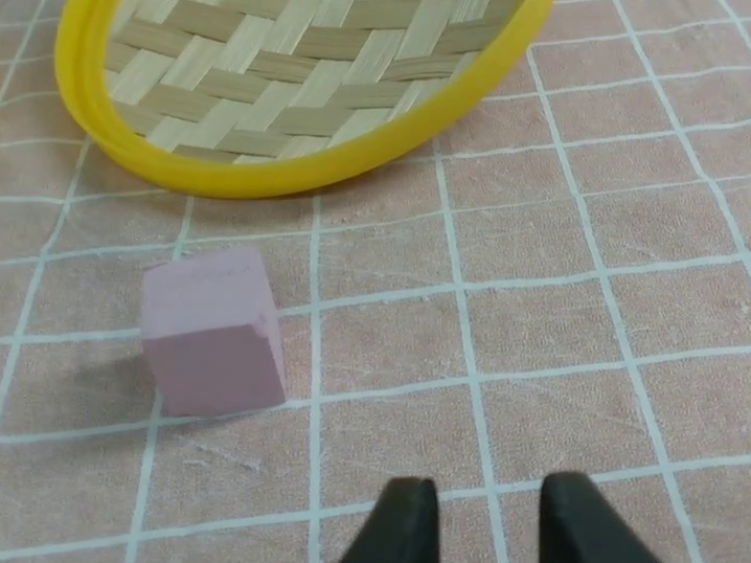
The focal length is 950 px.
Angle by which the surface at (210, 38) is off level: 15 degrees
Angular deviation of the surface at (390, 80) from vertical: 71 degrees
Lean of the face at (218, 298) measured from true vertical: 89 degrees
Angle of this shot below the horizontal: 41 degrees
